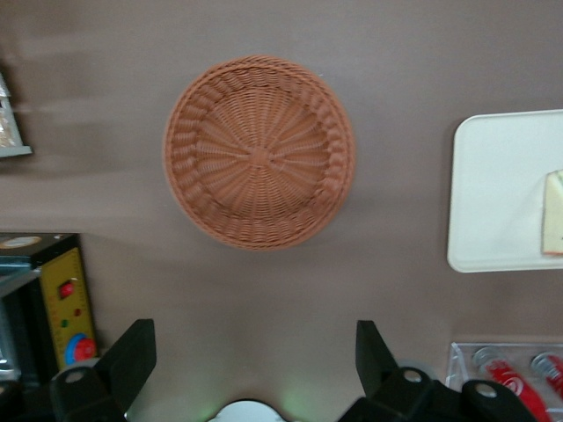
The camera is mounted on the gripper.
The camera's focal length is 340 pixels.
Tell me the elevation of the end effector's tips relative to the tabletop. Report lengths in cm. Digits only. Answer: 43.2
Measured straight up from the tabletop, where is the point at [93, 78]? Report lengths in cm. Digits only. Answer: 0.0
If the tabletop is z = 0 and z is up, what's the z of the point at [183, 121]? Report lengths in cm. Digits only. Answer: 4.1
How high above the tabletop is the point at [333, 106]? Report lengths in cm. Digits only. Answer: 5.9
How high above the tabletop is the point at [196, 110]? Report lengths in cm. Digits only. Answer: 3.0
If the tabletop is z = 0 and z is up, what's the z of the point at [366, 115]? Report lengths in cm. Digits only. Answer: 0.0
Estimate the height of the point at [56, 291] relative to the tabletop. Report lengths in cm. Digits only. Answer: 8.9
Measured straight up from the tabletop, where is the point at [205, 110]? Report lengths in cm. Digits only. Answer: 1.9
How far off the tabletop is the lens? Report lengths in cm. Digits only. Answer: 57.5
